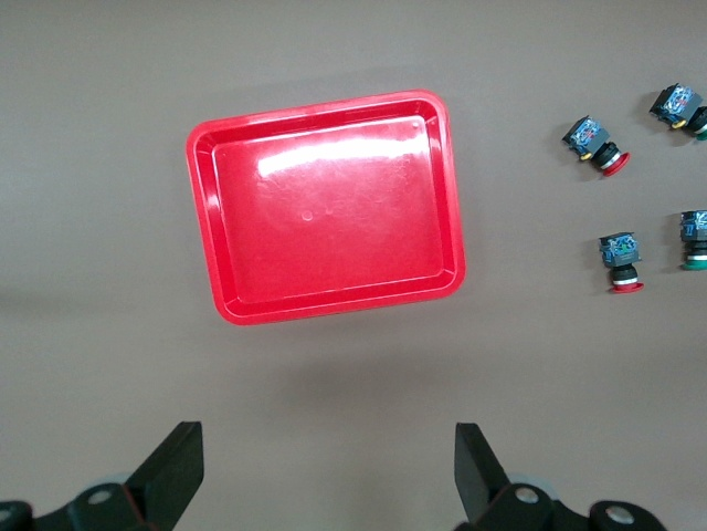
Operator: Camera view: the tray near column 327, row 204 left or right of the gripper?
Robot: left
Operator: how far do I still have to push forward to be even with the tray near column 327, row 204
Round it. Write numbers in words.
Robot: seventeen inches
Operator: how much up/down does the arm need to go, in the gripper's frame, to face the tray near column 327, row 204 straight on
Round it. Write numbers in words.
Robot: up: five inches
